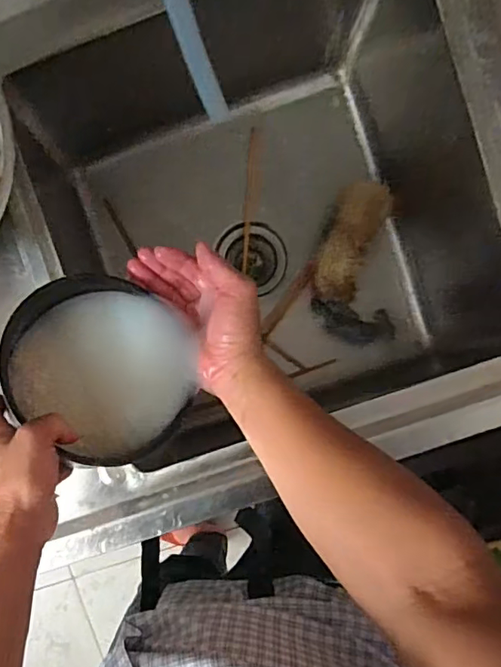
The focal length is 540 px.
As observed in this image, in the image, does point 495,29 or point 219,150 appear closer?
point 495,29

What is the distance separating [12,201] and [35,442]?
0.31m

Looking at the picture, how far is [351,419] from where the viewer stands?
2.026ft

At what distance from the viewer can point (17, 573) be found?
1.149 ft

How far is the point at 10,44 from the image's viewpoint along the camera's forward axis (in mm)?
598

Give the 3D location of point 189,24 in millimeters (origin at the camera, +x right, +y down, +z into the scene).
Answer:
(-56, -246, 487)

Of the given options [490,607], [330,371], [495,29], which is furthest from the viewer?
[330,371]

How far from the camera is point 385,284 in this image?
90.1 centimetres

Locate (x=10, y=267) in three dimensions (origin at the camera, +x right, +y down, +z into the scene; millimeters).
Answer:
(-270, -67, 589)

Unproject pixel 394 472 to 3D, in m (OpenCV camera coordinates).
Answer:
(0.101, 0.104, 0.386)

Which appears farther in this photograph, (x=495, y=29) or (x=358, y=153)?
(x=358, y=153)

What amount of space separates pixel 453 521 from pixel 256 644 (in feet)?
0.52

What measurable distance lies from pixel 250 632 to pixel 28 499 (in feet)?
0.63

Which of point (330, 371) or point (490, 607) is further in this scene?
point (330, 371)

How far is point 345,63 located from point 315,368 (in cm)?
46.1

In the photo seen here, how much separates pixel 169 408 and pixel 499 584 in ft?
0.98

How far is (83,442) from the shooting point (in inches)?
18.68

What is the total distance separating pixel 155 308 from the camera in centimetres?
50.7

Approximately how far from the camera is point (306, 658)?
1.136 ft

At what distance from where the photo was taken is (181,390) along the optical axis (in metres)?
0.50

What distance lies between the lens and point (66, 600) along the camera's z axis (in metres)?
1.29

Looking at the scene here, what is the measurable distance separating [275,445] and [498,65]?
473mm

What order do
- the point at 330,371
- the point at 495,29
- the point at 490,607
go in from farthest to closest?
the point at 330,371
the point at 495,29
the point at 490,607
